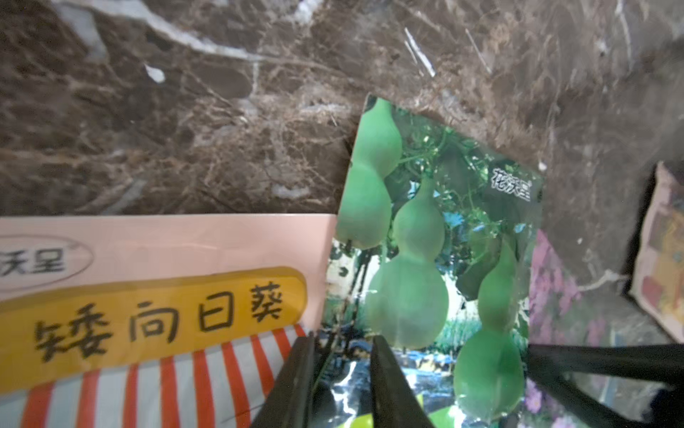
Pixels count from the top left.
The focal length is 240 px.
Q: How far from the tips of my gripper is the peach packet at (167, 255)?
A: 70 mm
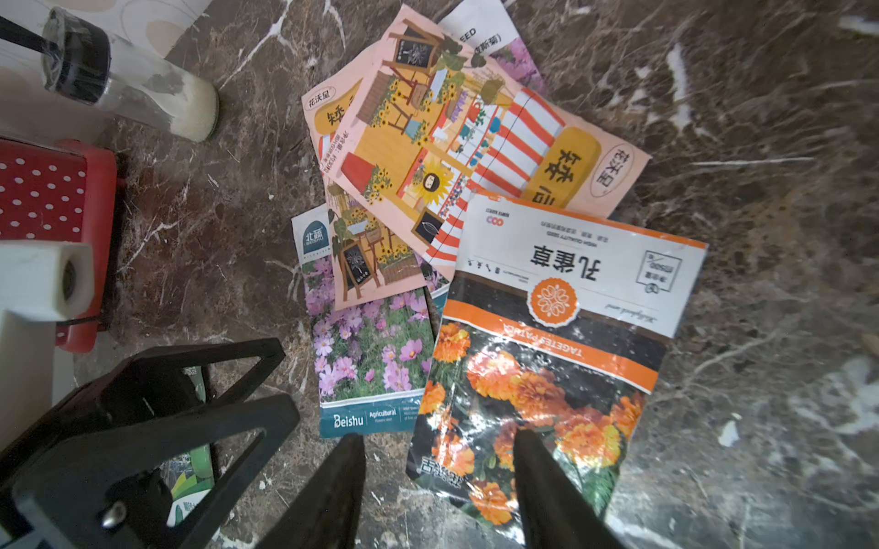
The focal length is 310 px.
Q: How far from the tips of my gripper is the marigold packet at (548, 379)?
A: 94 mm
